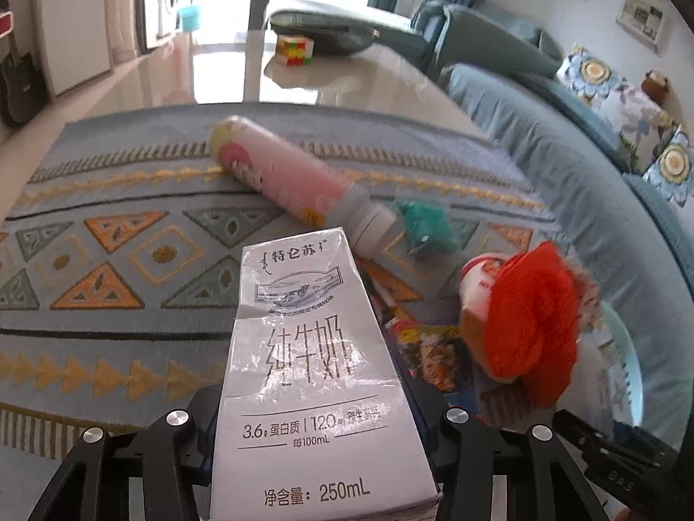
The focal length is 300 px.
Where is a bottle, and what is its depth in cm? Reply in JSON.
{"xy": [315, 193], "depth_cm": 20.5}
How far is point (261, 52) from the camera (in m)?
0.51
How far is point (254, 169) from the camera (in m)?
0.22
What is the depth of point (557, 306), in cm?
13.9
